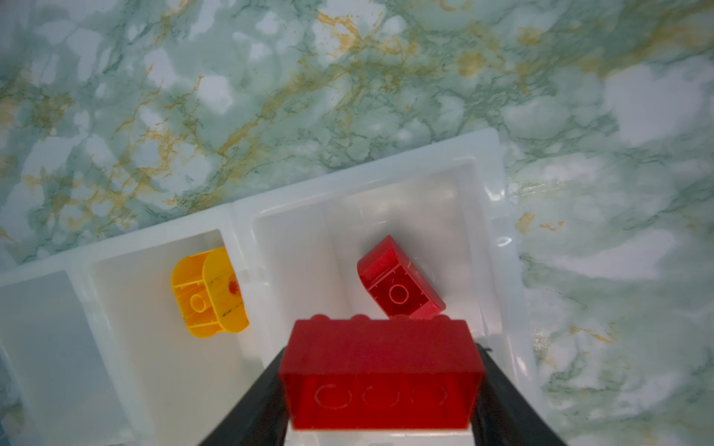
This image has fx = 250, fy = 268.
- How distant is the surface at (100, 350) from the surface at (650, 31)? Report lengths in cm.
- ~37.0 centimetres
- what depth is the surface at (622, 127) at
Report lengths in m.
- 0.146 metres from the camera.
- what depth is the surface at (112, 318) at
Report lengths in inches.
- Somewhere near 6.1 inches.
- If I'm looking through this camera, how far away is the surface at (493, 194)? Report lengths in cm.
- About 9.5 centimetres from the camera.
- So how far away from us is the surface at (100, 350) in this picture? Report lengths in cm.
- The surface at (100, 350) sits about 15.9 centimetres away.
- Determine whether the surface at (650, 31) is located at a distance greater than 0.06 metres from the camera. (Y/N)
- Y.
